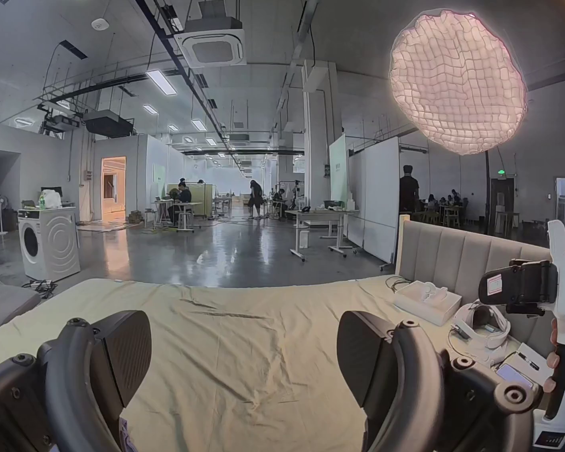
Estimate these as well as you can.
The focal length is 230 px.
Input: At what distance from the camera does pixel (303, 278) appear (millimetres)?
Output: 2721 millimetres
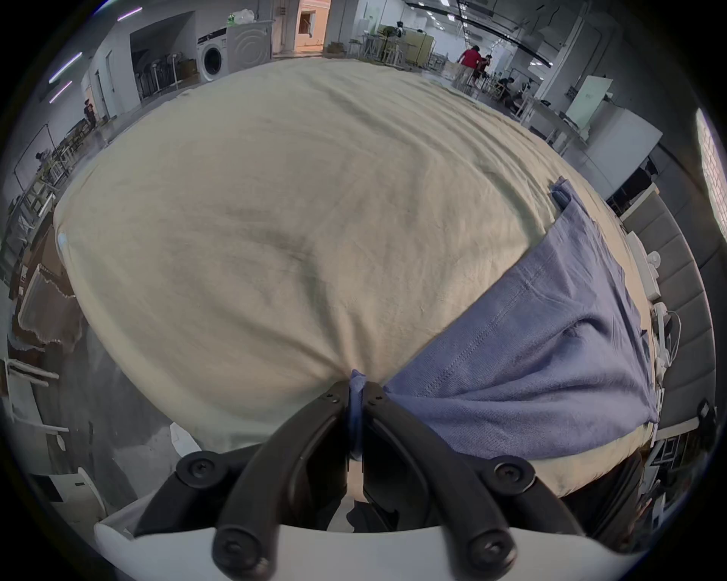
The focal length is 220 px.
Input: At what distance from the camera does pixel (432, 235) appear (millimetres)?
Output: 142 millimetres
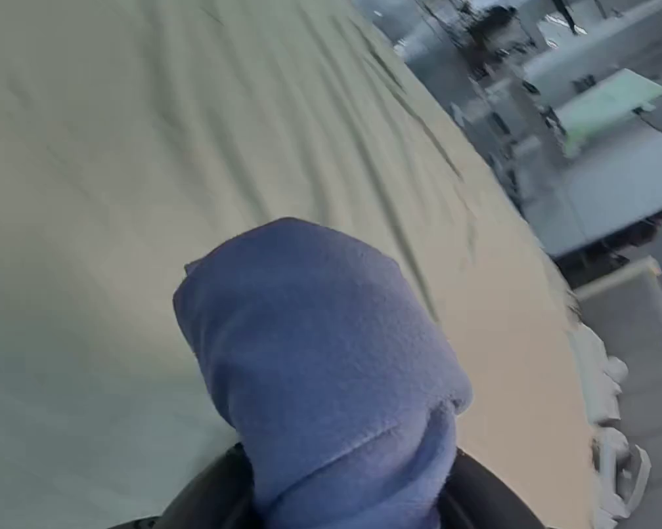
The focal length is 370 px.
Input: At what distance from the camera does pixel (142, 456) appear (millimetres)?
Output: 161 millimetres
